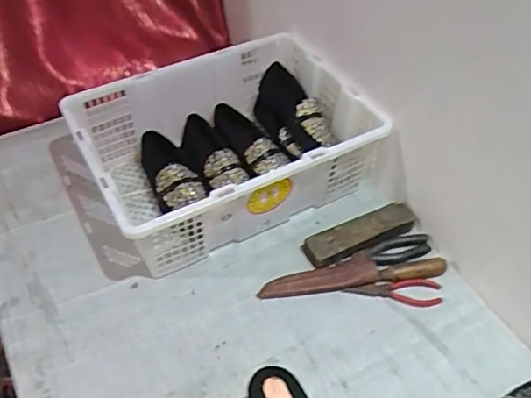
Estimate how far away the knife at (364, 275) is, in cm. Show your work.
Edge pixels: (261, 287), (446, 261)
Real size parallel to the image plane ≈ 30.2 cm
Apparent size = √((446 - 261)² + (287 - 261)²) = 187 px
Focal length ≈ 540 px
Depth = focal length × real size / apparent size = 540 × 30.2 / 187 = 87.2 cm
